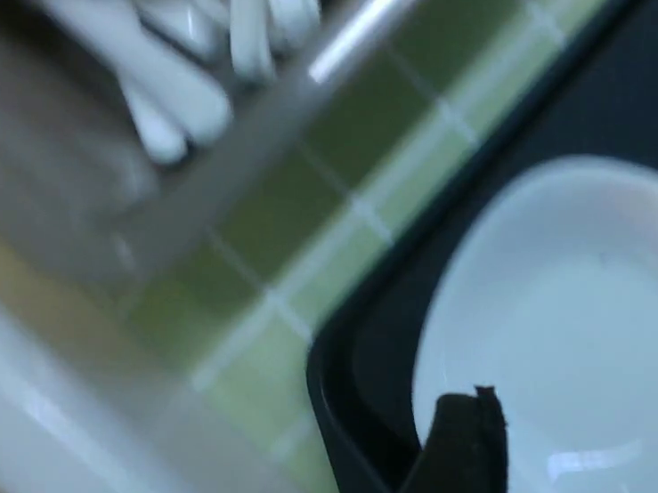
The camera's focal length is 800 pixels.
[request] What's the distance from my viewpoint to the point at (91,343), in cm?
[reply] approximately 26.6 centimetres
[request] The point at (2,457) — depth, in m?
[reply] approximately 0.165 metres
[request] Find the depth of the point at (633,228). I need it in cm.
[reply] approximately 27.8 centimetres
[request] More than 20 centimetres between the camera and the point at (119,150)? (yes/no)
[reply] yes
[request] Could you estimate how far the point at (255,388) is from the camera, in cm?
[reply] approximately 30.4 centimetres
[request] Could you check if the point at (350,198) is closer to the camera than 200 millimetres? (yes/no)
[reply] no
